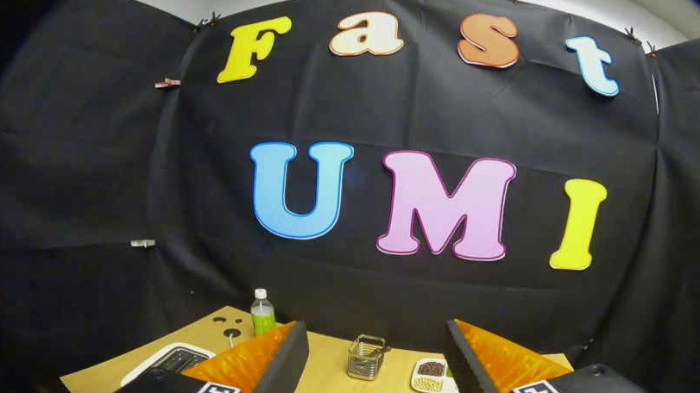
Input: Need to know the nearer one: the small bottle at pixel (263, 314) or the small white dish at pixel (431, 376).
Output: small white dish
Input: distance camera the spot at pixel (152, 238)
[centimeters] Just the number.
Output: 94.6
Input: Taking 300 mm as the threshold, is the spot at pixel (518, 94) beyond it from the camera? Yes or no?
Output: yes
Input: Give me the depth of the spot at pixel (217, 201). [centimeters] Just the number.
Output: 91.5
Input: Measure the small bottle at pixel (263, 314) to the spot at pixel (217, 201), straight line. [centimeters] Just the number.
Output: 48.4
